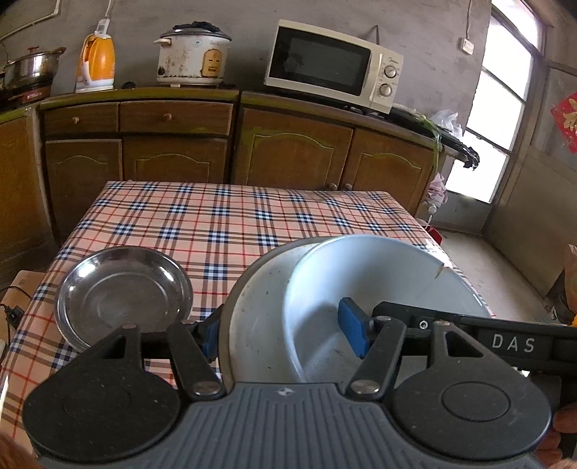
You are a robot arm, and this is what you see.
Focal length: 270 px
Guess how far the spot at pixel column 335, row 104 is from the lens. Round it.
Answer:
About 0.88 metres.
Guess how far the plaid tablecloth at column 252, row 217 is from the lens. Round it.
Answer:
About 0.62 metres.
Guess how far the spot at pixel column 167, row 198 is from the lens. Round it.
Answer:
About 0.62 metres.
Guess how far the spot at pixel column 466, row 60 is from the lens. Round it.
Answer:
About 1.08 metres.
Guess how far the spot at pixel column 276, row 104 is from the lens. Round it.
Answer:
About 0.76 metres.
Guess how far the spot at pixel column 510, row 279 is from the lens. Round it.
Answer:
About 1.56 metres.
